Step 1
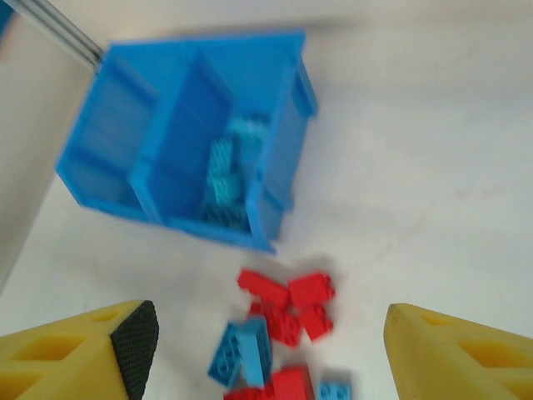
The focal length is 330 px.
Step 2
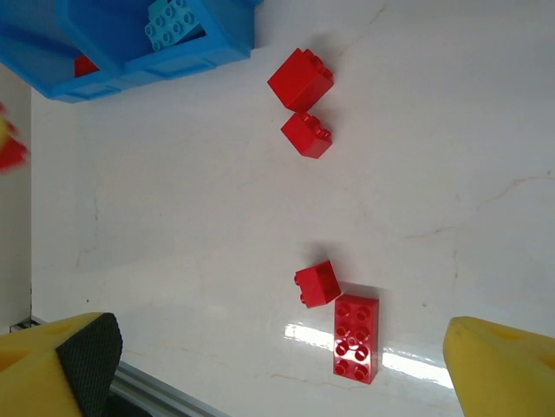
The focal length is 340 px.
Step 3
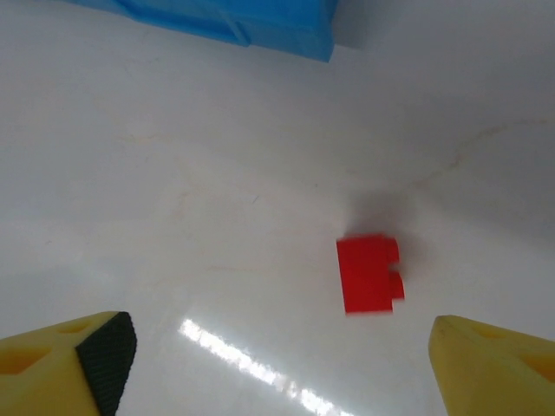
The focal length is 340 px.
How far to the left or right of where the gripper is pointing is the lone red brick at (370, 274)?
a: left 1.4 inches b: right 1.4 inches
b
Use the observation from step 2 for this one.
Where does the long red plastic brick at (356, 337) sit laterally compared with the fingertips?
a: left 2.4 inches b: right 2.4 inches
b
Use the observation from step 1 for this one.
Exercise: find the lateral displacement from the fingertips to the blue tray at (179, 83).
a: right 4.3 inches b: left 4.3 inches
b
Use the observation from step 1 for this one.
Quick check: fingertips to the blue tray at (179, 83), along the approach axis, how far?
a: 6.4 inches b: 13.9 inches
b
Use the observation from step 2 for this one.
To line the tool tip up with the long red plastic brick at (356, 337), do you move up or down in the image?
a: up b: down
b
